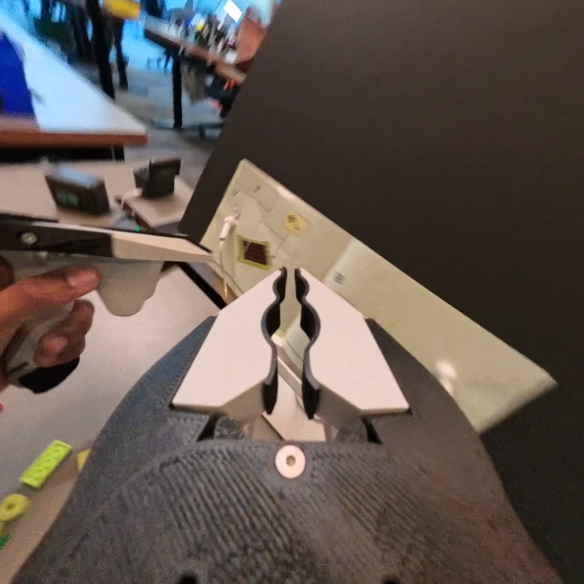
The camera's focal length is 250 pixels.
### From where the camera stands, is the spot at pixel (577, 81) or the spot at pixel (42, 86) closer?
spot at pixel (577, 81)

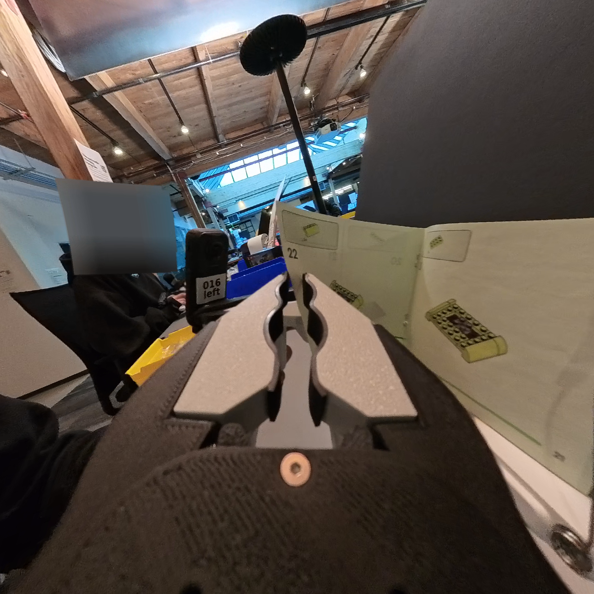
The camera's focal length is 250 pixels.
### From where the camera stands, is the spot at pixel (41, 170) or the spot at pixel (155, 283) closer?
spot at pixel (155, 283)

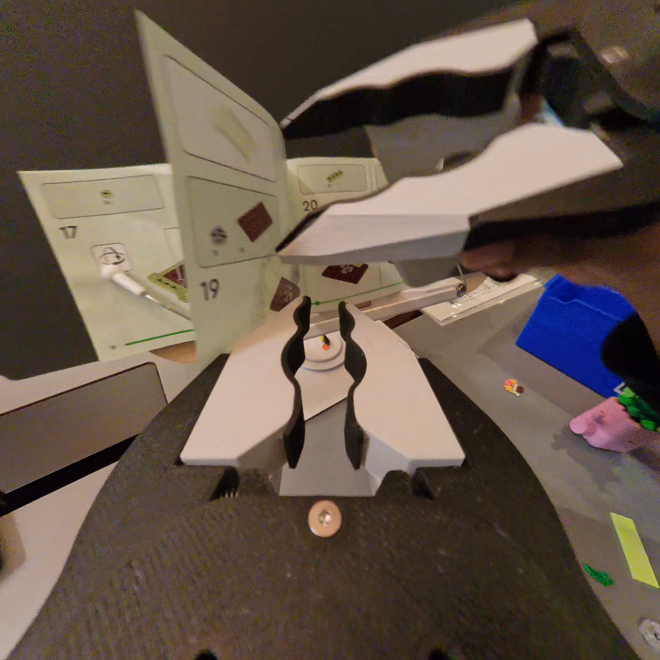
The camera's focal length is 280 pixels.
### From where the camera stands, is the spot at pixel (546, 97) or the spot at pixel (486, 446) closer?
spot at pixel (486, 446)

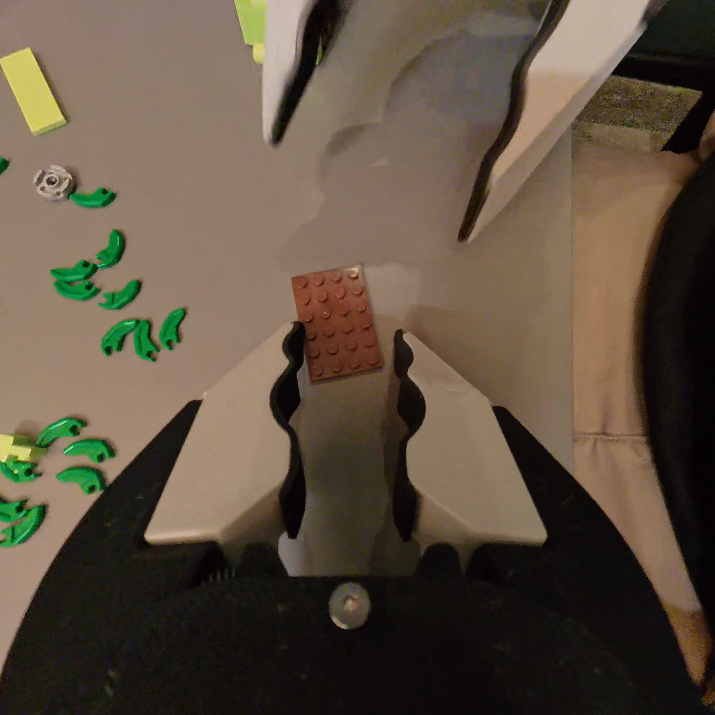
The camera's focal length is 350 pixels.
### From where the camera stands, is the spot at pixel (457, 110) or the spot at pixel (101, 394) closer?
spot at pixel (101, 394)

